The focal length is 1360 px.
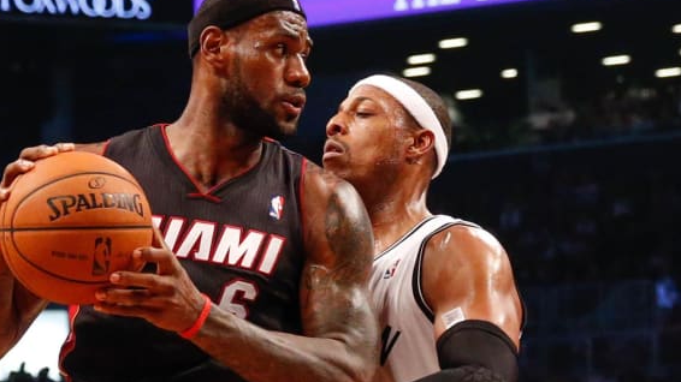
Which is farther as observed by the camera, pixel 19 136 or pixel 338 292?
pixel 19 136

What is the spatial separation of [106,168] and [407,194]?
2.19 meters

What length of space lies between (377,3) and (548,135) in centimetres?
357

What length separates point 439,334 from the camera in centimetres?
454

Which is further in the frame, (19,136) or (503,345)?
(19,136)

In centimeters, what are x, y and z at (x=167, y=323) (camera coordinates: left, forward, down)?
(41, 322, 31)

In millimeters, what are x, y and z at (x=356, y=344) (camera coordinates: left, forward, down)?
(-44, 3693, 417)

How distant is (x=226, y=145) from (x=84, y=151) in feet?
1.55

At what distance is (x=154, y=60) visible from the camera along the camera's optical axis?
83.7ft

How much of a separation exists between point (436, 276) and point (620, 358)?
11.7m

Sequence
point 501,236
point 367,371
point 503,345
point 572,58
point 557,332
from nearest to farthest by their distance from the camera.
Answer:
point 367,371 < point 503,345 < point 557,332 < point 501,236 < point 572,58

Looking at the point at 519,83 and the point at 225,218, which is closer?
the point at 225,218

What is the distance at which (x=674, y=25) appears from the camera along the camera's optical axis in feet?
77.1

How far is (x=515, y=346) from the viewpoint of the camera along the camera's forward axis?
14.9 ft

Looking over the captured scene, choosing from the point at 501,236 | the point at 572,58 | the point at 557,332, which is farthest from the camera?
the point at 572,58

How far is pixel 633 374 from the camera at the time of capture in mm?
15612

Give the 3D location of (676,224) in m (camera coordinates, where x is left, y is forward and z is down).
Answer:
(-4.82, 19.52, 0.47)

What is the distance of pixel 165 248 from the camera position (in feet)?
10.4

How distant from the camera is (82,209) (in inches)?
127

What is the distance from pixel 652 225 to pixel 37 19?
30.9 feet

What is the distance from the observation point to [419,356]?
4804 mm

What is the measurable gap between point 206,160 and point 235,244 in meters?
0.30

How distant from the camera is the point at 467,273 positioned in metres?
4.67
